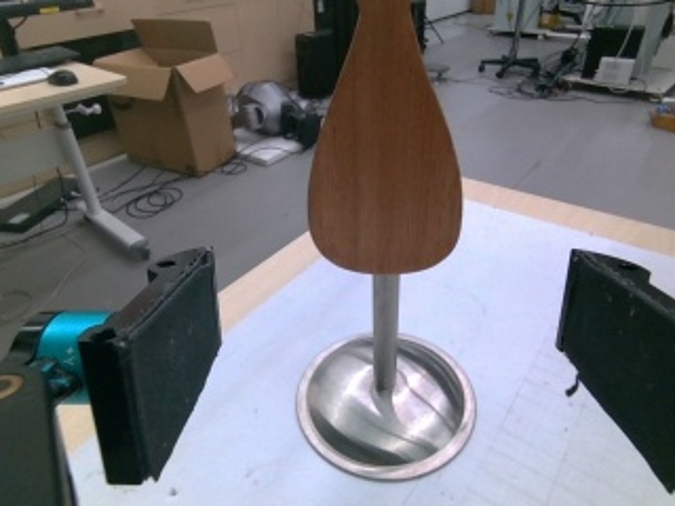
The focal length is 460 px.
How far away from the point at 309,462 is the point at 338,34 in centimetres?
318.2

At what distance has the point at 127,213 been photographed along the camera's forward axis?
197.4cm

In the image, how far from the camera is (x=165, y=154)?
2.27m

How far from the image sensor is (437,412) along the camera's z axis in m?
0.37

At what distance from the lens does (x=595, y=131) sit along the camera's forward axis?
2.56 metres

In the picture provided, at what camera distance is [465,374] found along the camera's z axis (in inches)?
15.76

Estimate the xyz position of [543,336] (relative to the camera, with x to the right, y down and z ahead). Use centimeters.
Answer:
(19.7, 8.0, 43.5)

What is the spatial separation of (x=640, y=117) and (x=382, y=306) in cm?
312.2

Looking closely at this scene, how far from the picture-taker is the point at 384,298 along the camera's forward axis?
1.032ft

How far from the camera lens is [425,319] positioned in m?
0.46

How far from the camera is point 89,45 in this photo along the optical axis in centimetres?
218.3

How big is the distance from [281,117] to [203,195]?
68.4 cm

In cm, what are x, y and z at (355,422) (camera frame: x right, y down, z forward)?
(1.4, 13.5, 36.3)

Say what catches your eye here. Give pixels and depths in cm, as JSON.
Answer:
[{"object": "spatula", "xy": [382, 148], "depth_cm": 20.6}]

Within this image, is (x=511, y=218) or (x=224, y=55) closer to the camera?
(x=511, y=218)

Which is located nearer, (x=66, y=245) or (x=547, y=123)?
(x=66, y=245)

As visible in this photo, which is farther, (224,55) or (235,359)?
(224,55)

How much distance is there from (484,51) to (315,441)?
4675mm
